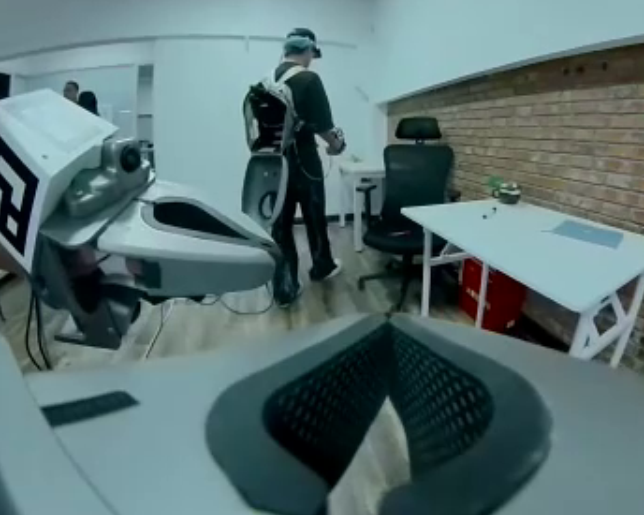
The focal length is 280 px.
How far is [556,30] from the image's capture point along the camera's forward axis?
627 millimetres

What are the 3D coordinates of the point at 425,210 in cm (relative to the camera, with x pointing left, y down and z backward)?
(-41.5, -17.9, -108.2)

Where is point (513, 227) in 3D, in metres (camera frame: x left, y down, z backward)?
(-0.633, -0.072, -0.808)

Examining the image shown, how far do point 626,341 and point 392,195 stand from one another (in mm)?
1644

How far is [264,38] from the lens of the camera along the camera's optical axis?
2.510 metres

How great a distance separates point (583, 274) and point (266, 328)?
1.545 meters

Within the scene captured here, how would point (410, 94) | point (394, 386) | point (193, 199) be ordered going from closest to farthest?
point (394, 386), point (193, 199), point (410, 94)

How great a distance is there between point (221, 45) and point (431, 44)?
2246 mm

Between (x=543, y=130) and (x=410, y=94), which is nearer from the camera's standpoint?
(x=543, y=130)

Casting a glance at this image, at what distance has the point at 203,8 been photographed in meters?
2.298

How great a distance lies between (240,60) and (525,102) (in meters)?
2.824

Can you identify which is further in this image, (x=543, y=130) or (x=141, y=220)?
(x=543, y=130)

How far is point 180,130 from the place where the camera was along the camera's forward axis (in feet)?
9.220

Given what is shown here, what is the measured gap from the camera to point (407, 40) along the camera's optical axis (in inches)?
74.01

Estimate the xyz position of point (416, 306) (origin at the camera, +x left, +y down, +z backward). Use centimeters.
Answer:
(-57.0, 32.0, -173.2)

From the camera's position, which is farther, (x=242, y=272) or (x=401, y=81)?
(x=401, y=81)

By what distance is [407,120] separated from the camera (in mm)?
1872

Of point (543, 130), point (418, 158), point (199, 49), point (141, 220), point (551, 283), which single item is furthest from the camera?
point (199, 49)

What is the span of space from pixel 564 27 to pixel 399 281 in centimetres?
183.4

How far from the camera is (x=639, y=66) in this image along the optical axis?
1.431 feet

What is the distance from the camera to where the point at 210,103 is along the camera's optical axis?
107.90 inches

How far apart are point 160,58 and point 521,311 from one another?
3.938 m

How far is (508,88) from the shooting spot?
1118 millimetres
